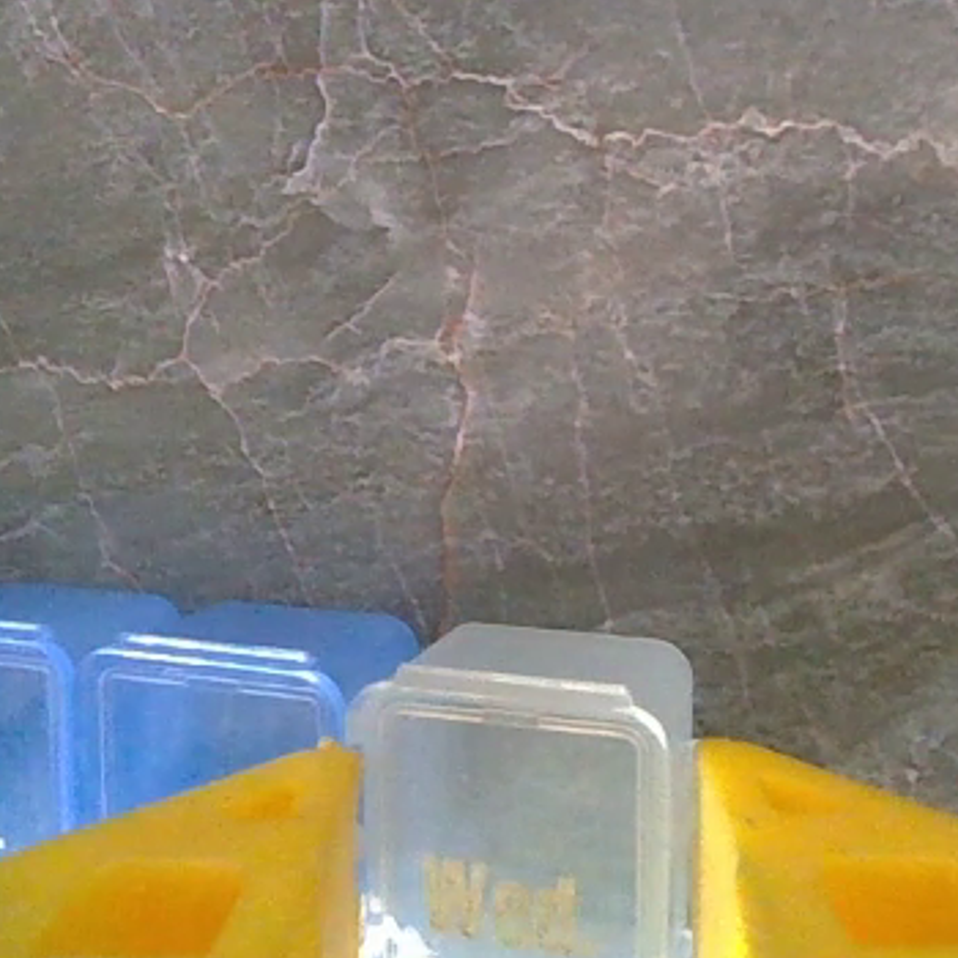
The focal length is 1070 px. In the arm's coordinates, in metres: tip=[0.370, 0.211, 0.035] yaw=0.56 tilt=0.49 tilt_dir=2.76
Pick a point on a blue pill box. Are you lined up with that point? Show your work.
Blue pill box: pixel (9, 715)
Spot straight below the gripper: (532, 795)
Gap right in the image ≈ -0.054 m
Gap up in the image ≈ 0.003 m
Image right, in the arm's axes = (cos(yaw), sin(yaw)) = (cos(0.56), sin(0.56)) = (0.847, 0.531)
Image up, in the arm's axes = (-sin(yaw), cos(yaw)) = (-0.531, 0.847)
Move = gap right × image right + gap up × image up = -0.054 × (0.847, 0.531) + 0.003 × (-0.531, 0.847) = (-0.047, -0.026) m
Goal = tip + move = (0.370, 0.211) + (-0.047, -0.026) = (0.323, 0.185) m
Length of the move = √((-0.047)² + (-0.026)²) = 0.054 m
Lined up (within 0.02 m)? 0.054 ≥ 0.02, so no
